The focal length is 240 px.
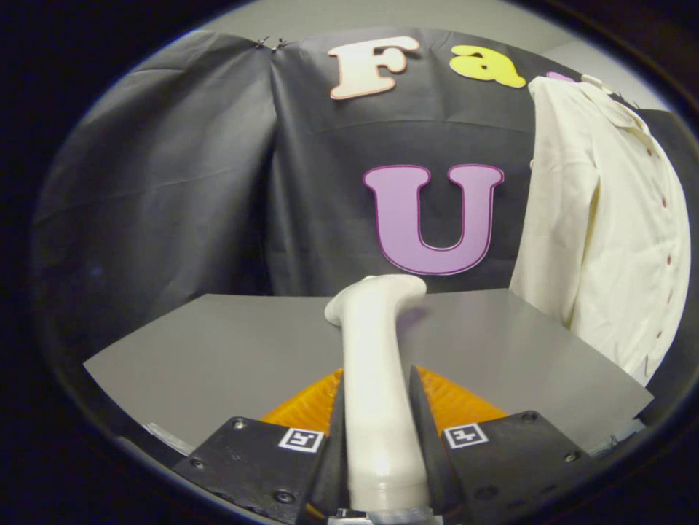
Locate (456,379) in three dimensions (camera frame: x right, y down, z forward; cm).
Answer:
(7.0, 9.1, 13.1)

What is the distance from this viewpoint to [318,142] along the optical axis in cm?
51.6

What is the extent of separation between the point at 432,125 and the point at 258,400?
0.617 meters

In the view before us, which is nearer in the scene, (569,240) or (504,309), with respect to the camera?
(569,240)

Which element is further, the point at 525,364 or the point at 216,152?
the point at 216,152

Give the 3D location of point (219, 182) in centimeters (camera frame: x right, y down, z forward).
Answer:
(-25.7, -17.6, 38.9)

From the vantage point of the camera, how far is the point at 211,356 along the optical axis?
0.576 feet

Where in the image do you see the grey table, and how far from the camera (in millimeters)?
(219, 350), 188 millimeters

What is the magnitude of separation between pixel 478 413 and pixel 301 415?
3.01 inches

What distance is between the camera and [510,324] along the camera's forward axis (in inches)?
7.48

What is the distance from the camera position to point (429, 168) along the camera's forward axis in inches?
18.60

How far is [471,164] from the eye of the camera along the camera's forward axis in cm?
42.8

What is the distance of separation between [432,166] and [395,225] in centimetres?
18.2

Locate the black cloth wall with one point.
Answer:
(168, 182)

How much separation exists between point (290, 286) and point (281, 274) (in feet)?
0.125

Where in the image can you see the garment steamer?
(376, 350)

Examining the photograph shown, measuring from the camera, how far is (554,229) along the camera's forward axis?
17.9cm

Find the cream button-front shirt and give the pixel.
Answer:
(605, 219)

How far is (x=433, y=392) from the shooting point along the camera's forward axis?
96mm

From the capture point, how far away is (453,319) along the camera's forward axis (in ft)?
0.735

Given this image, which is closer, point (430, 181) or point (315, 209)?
point (430, 181)
